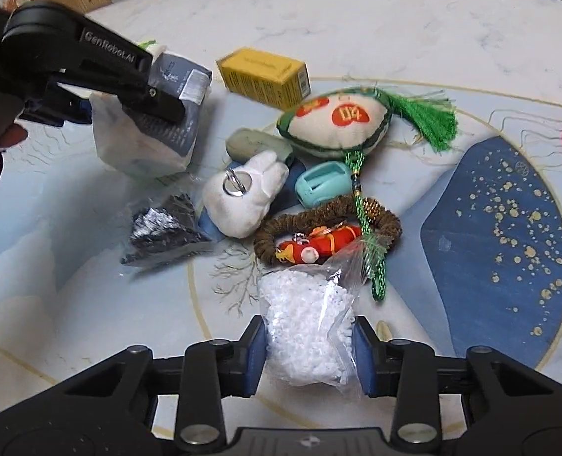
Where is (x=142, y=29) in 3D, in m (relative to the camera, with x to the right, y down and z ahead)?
(-0.205, -0.286, 0.458)

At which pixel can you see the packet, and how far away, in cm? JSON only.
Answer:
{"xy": [154, 124], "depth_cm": 22.3}

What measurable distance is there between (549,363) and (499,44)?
0.314m

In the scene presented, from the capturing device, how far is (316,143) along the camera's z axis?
22.3cm

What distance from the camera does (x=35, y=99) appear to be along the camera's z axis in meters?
0.161

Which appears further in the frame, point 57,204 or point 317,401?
point 57,204

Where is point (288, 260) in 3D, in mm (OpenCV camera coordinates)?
(4, 17, 192)

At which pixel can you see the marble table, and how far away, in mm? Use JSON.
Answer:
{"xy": [362, 5], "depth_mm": 375}

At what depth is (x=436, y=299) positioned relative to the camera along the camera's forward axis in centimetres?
18.6

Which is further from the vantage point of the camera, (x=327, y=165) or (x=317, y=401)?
(x=327, y=165)

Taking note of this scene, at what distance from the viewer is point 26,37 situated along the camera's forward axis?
12.2cm

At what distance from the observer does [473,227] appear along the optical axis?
204 mm

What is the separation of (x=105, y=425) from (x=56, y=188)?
12.47 inches

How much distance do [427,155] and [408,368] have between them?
19.4 cm

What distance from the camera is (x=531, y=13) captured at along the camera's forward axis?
0.332 m

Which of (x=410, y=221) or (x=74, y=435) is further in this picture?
(x=410, y=221)

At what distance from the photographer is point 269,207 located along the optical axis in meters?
0.221

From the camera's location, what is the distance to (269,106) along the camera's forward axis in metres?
0.296

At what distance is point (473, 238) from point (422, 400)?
0.536 feet

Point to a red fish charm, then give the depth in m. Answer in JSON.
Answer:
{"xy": [320, 246], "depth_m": 0.189}
